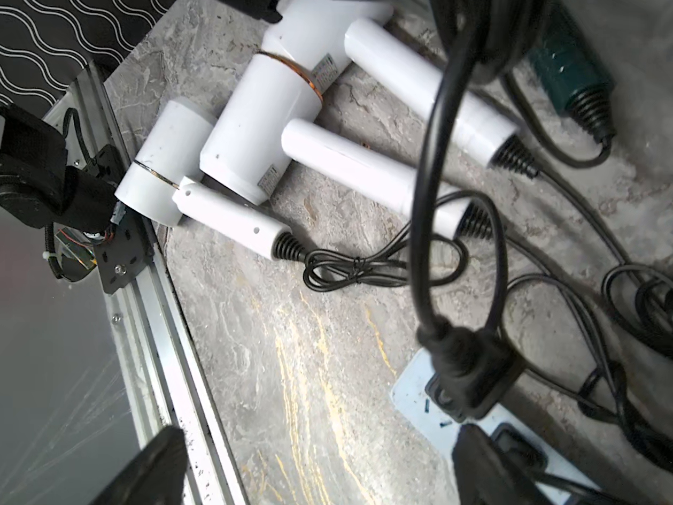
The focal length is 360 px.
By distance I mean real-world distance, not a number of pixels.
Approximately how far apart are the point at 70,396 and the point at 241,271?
242 mm

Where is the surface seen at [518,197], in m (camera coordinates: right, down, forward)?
(0.133, -0.039, 0.271)

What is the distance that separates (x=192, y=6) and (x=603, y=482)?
638mm

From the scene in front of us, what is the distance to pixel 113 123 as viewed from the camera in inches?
19.54

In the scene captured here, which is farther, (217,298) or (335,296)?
(217,298)

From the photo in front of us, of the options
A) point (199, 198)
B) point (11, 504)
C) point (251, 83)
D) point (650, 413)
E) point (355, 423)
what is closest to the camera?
point (650, 413)

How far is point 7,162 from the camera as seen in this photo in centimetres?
30.8

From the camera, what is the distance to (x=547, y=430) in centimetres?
23.1

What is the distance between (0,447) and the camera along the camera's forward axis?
410 mm

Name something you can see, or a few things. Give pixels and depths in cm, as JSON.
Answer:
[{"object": "power strip", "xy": [414, 397], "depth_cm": 25.3}]

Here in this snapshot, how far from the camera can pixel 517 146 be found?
0.259 m

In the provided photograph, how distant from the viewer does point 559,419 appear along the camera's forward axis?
0.230m

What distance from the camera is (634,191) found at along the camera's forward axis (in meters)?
0.244

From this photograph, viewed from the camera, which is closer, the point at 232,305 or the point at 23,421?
the point at 232,305

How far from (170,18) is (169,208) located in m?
0.325

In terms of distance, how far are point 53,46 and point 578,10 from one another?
68.6cm

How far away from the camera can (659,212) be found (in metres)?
0.237

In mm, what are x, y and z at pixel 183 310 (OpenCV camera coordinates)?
(-158, 55, 362)
